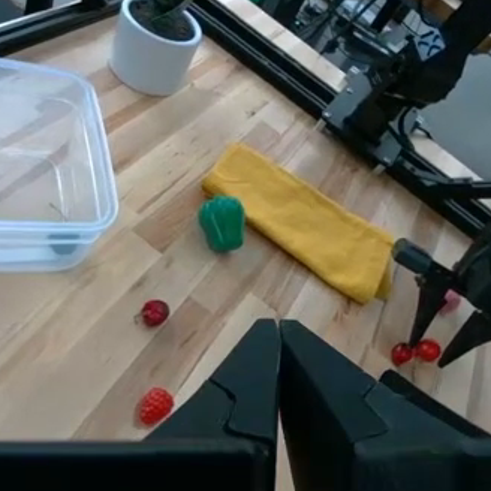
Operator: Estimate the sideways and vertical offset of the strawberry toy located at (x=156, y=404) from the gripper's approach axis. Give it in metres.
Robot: left 0.074; down 0.170
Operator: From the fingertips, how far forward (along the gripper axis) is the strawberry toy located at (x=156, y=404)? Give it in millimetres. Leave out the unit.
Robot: 207
